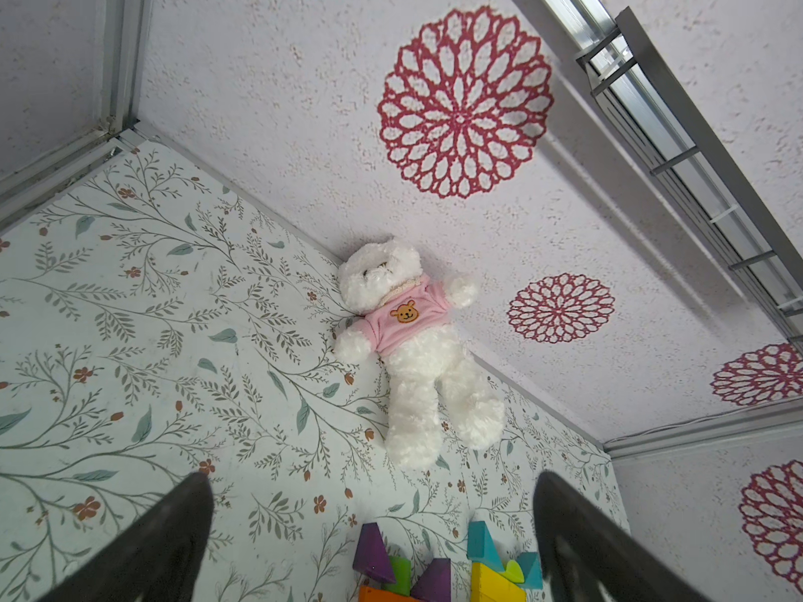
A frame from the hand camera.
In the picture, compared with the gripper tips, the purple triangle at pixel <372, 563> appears lower.
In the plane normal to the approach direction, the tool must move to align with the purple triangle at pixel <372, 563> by 1 cm left and 30 cm down.
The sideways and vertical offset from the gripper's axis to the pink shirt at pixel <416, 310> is 5 cm right and 14 cm down.
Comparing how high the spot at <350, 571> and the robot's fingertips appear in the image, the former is lower.
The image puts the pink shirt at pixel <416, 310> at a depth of 48 cm.
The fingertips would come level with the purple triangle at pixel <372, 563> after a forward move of 13 cm.
